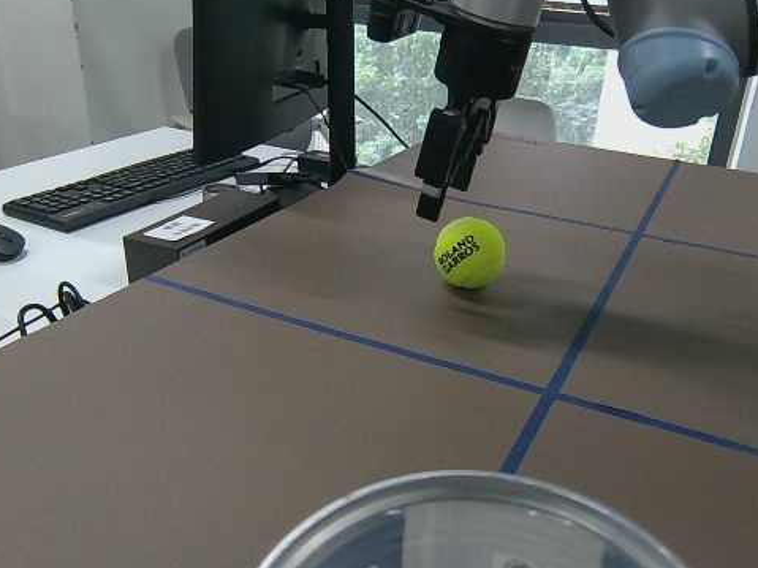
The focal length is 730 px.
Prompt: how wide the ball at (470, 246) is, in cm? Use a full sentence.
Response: The span of the ball at (470, 246) from edge to edge is 6.6 centimetres.

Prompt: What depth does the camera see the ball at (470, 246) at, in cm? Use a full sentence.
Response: Looking through the camera, the ball at (470, 246) is about 68.6 centimetres away.

